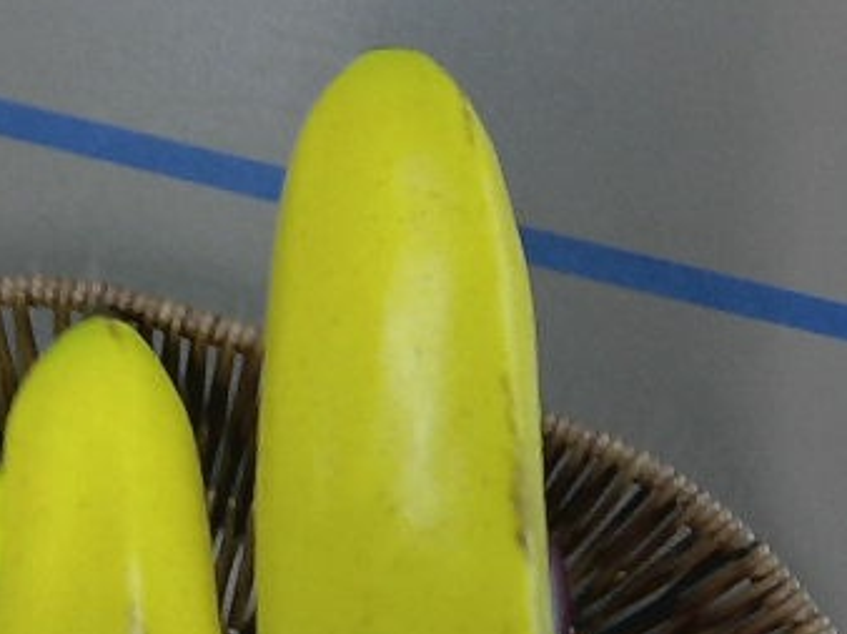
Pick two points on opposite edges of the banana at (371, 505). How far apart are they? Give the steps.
Real size ~ 3.2 cm
Opposite edges: (256, 512), (542, 497)
Size in pixels = sqrt((542 - 256)**2 + (512 - 497)**2) = 286 px
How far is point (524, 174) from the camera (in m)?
0.32
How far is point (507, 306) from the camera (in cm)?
13.3
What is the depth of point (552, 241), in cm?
31.7
